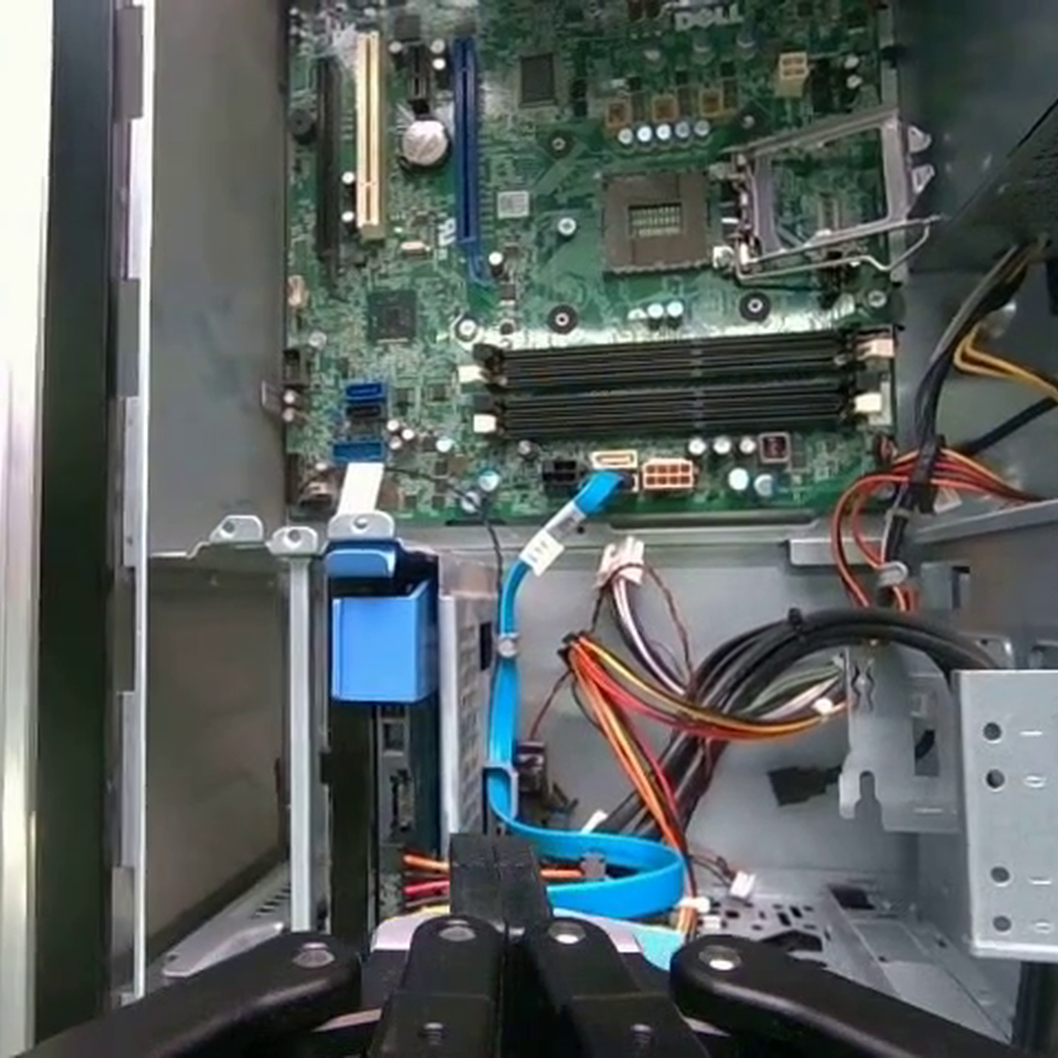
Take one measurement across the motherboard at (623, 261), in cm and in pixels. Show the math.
Physical size ≈ 24.6 cm
Endpoints: (289, 261), (900, 261)
Apparent size = 900 - 289 = 611 px
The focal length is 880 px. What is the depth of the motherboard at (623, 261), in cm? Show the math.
Depth = focal length × physical size / apparent size = 880 × 24.6 / 611 = 35.4 cm
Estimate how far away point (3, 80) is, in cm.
44.2
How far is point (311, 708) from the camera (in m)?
0.229
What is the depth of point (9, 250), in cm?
43.5
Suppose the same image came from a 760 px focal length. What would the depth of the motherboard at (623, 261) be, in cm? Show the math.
Depth = focal length × physical size / apparent size = 760 × 24.6 / 611 = 30.6 cm
